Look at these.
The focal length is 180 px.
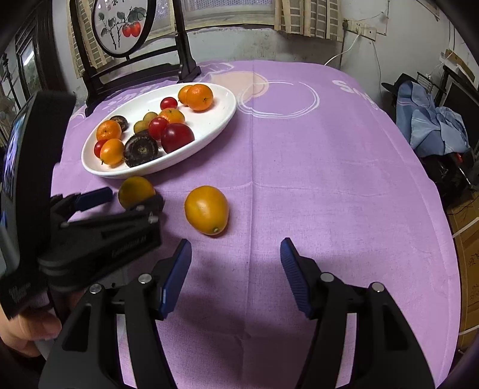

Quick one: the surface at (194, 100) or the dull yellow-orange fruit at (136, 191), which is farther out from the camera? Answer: surface at (194, 100)
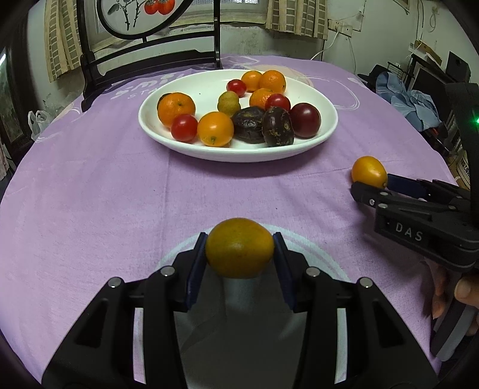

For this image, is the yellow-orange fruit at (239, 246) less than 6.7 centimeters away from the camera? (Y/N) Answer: N
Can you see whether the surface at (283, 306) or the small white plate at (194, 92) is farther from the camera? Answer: small white plate at (194, 92)
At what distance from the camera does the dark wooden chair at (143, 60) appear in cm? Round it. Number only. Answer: 32
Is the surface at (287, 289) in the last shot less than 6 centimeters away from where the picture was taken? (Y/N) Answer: N
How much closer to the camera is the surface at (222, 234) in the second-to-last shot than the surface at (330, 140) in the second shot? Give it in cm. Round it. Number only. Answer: 5
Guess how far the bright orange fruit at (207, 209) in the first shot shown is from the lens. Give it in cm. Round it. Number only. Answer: 14
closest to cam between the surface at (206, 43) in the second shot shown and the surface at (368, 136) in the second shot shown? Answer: surface at (368, 136) in the second shot shown
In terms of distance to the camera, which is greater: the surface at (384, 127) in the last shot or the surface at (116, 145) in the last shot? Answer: surface at (384, 127) in the last shot
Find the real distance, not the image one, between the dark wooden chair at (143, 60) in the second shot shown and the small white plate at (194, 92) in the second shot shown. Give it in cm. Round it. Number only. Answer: 22
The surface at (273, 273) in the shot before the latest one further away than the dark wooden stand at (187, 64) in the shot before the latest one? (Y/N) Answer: N
